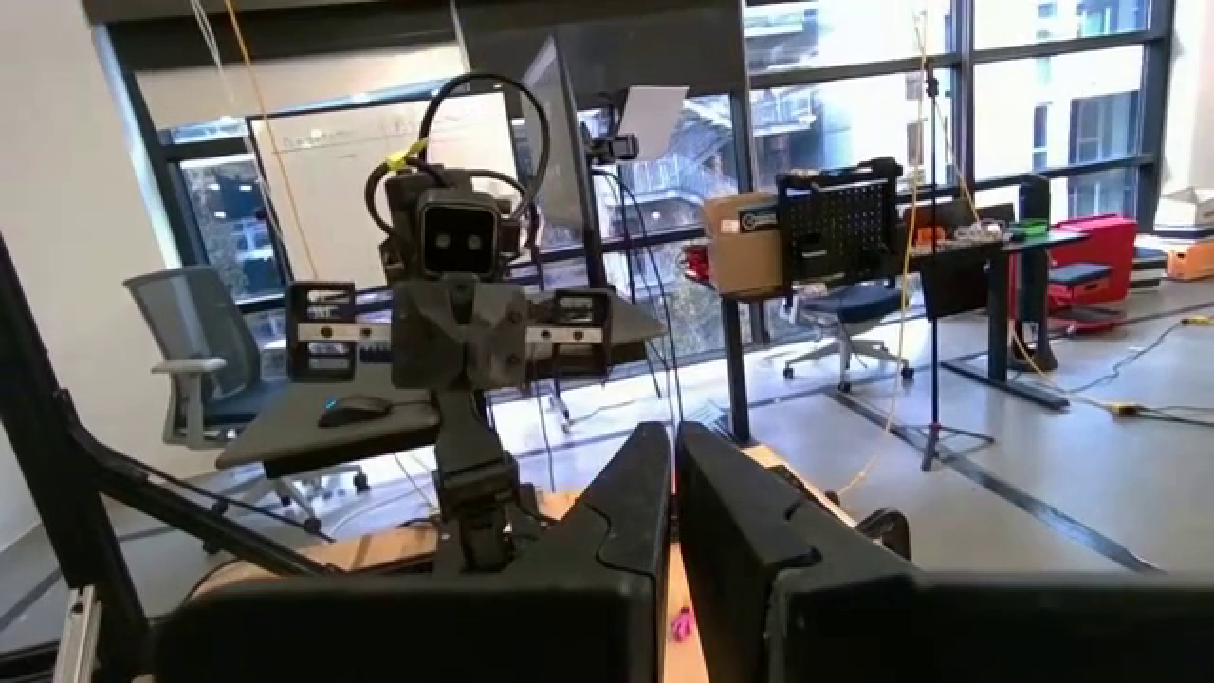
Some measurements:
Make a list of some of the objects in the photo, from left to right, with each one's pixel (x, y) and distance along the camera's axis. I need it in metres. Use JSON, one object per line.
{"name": "gray mesh office chair", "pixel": [211, 355], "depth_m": 2.602}
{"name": "whiteboard", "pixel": [315, 167], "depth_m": 2.924}
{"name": "black metal stand", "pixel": [738, 427], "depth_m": 2.883}
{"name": "cardboard box", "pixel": [740, 262], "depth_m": 2.399}
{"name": "black pegboard panel", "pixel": [839, 226], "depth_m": 2.316}
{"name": "blue office chair", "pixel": [843, 313], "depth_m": 3.341}
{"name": "black metal stand", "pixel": [936, 433], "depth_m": 2.604}
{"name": "black standing desk", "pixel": [1032, 253], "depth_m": 3.077}
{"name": "red tool box", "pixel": [1085, 276], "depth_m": 3.500}

